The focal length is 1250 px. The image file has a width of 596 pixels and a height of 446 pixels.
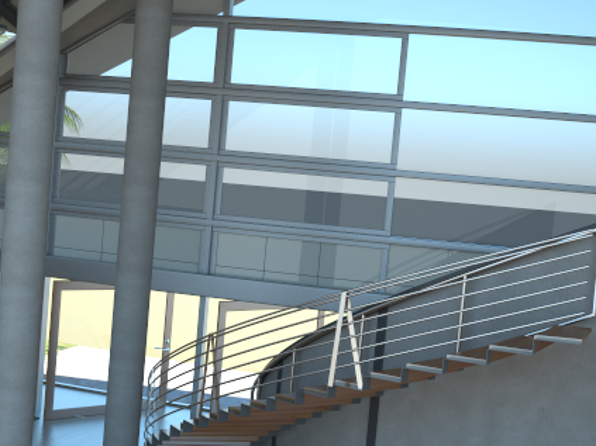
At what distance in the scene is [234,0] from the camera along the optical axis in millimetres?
16937

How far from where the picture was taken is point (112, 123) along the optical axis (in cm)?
1757

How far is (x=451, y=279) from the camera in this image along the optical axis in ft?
36.4

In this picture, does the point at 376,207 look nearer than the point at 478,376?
No

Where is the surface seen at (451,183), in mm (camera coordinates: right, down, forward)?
(1990, -507, 16246)

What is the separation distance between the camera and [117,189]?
690 inches

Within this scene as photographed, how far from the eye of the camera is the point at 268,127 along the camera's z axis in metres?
16.8

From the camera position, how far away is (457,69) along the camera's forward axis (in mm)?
16191

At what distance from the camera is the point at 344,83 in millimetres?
16529

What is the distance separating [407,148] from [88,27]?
4739 mm

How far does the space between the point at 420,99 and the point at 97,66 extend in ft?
15.2

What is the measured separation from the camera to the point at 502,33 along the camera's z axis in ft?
52.6

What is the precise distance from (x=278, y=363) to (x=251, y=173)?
4.23m

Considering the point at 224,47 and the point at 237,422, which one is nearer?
the point at 237,422

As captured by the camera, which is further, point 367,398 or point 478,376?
point 367,398

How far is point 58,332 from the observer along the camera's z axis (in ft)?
57.1

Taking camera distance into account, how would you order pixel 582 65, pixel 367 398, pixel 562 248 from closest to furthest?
pixel 562 248
pixel 367 398
pixel 582 65

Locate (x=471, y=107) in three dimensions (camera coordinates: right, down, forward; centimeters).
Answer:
(222, -148, 1611)

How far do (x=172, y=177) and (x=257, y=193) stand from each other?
1258 mm

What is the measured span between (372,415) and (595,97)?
6.21 metres

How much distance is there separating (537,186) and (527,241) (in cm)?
72

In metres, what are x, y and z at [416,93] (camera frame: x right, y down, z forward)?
(1.53, -1.68, 16.31)

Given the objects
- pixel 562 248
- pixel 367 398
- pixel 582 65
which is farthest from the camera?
pixel 582 65
